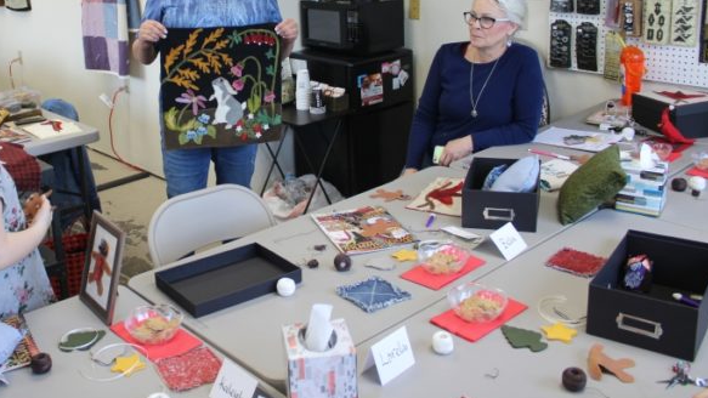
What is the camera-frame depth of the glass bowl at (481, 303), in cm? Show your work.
Opposite edges: (448, 299), (508, 299)
Real size parallel to the image plane: about 13.4 cm
Size in pixels = 508 - 448 = 60 px
Focal length: about 770 px
Distance from the camera = focal length * real size / size in pixels = 770 * 13.4 / 60 = 172.0 cm
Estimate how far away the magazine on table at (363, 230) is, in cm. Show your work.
Opposite edges: (313, 216), (414, 241)
Real size parallel to the image plane: about 29.8 cm
Size in pixels = sqrt((414 - 313)^2 + (241 - 216)^2) = 104 px
Distance from the camera = focal length * real size / size in pixels = 770 * 29.8 / 104 = 220.6 cm
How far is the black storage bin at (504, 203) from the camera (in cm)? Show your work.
Opposite edges: (461, 194), (540, 194)
Real size parallel to the image plane: about 21.9 cm
Size in pixels = 540 - 461 = 79 px
Distance from the camera = focal length * real size / size in pixels = 770 * 21.9 / 79 = 213.5 cm
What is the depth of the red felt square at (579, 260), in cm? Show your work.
Opposite edges: (550, 256), (600, 269)
Real size parallel to the image plane: about 12.8 cm
Size in pixels = sqrt((600 - 550)^2 + (269 - 256)^2) = 52 px
Distance from the camera = focal length * real size / size in pixels = 770 * 12.8 / 52 = 189.5 cm
